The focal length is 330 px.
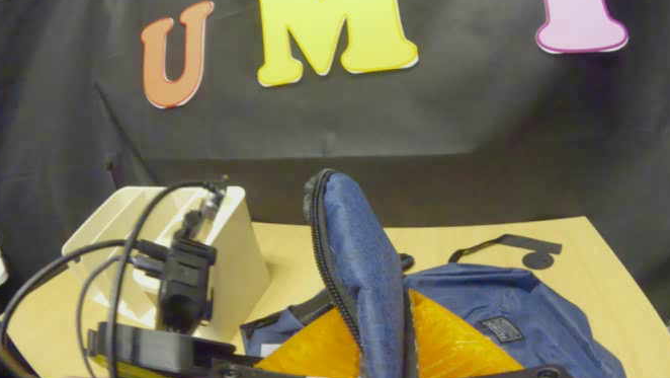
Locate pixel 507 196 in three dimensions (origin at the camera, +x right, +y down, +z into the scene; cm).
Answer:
(32.0, 1.7, 56.3)

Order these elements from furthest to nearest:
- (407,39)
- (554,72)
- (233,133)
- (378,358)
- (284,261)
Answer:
(233,133) → (284,261) → (407,39) → (554,72) → (378,358)

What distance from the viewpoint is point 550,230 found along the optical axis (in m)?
0.529

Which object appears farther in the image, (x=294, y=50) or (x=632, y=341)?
(x=294, y=50)

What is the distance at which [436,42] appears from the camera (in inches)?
19.82

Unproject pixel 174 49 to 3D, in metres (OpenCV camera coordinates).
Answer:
(-0.434, -0.397, 0.725)

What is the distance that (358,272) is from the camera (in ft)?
0.375

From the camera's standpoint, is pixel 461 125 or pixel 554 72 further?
pixel 461 125

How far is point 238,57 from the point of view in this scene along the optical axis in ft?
2.219

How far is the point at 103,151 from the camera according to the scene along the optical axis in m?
0.901

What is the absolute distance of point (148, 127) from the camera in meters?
0.841

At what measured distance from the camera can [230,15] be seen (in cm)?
64.2

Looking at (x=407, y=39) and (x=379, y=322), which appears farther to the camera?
(x=407, y=39)

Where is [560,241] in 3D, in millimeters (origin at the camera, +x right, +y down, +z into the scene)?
(396, 114, 490)

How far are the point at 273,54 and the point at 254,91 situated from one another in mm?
103

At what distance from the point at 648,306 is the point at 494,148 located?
405 millimetres

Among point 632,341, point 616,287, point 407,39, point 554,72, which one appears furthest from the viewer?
point 407,39

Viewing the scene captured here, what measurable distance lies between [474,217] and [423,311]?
0.545m

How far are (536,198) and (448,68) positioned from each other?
1.044ft

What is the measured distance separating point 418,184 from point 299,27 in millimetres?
434

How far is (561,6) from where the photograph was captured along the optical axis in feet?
1.199

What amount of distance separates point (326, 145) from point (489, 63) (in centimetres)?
35.7

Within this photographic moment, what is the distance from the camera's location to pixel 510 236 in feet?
1.792
